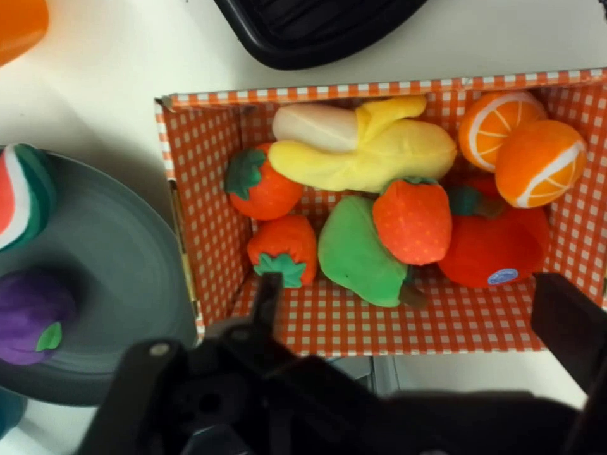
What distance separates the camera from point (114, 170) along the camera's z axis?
37.3 cm

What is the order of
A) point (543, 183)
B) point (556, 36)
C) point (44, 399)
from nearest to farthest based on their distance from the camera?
1. point (543, 183)
2. point (556, 36)
3. point (44, 399)

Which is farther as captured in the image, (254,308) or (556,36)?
(556,36)

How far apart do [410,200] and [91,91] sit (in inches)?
9.66

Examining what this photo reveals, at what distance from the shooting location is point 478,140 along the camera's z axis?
0.297 meters

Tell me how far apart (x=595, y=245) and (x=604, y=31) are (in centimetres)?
14.9

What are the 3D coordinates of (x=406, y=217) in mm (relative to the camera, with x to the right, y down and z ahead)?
(63, -6, 283)

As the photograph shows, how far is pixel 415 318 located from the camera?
0.327 meters

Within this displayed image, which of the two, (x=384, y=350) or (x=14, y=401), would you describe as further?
(x=14, y=401)

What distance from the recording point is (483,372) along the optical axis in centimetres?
44.6

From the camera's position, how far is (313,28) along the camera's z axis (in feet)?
1.035

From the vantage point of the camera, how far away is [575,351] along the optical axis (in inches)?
5.18

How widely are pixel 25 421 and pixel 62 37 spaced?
41.6 centimetres

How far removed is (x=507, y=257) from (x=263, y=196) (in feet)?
0.534

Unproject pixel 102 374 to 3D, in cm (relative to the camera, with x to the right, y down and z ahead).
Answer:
(-19.5, 14.3, 45.7)

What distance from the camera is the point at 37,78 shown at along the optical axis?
345 mm

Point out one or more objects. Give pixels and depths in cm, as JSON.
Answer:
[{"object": "plain red apple-like toy", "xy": [495, 249], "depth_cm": 29.2}, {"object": "red strawberry", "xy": [413, 222], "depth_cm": 28.2}, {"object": "grey plate", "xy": [119, 253], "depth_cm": 40.3}, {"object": "red-and-white checkered open box", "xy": [466, 332], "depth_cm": 31.4}]

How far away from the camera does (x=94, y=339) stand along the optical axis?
0.446m
